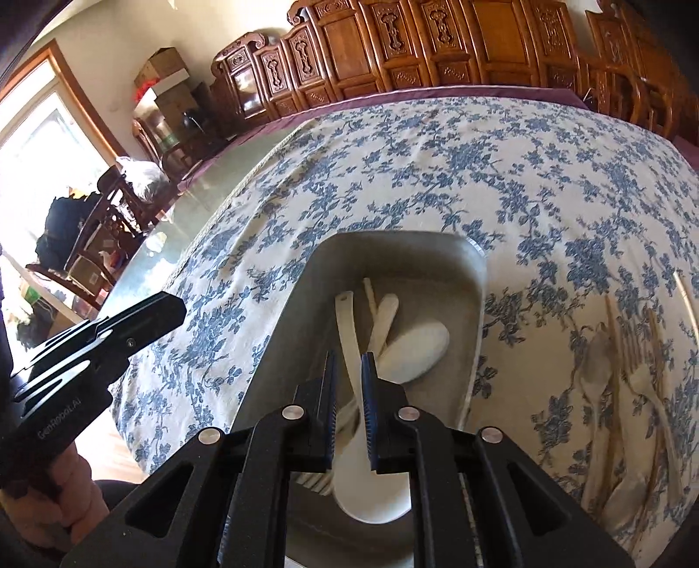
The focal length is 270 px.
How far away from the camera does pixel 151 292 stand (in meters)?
0.400

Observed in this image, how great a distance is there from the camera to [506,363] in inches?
6.04

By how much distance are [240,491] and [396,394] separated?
6.3 centimetres

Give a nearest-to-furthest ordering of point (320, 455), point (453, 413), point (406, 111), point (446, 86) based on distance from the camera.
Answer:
point (320, 455), point (453, 413), point (406, 111), point (446, 86)

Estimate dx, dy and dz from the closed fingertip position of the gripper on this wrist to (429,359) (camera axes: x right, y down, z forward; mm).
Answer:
(52, 5, 38)

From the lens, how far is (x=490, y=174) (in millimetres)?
254

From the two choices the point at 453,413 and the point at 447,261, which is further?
the point at 447,261

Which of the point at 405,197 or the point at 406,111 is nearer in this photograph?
the point at 405,197

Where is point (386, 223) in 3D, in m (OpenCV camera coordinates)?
(0.039, -0.073, 0.268)

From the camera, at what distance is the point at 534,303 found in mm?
167

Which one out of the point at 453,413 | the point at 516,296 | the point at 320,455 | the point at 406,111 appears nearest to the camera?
the point at 320,455

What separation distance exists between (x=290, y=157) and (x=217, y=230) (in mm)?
205

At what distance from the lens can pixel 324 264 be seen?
202mm

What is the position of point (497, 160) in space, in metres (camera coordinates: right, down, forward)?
(0.189, -0.170, 0.271)

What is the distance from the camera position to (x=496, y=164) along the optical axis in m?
0.268

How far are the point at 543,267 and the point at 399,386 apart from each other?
0.564 ft

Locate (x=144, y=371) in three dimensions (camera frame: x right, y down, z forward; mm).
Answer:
(-281, 106, 284)

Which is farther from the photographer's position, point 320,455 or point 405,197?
point 405,197

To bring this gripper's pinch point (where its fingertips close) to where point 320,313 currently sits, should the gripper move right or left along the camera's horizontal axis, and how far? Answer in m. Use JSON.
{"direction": "left", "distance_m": 0.022}

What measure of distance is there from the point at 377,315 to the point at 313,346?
0.177ft

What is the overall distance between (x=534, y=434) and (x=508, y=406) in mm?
27

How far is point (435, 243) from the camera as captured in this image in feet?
0.560

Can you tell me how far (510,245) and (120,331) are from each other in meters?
0.278

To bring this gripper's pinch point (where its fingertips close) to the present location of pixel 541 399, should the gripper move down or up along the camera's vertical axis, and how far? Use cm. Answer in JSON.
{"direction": "down", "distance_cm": 3.1}

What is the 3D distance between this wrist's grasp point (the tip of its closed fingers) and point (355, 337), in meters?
0.068

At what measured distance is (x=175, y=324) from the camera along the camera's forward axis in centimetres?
12.5

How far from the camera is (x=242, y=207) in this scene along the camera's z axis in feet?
1.386
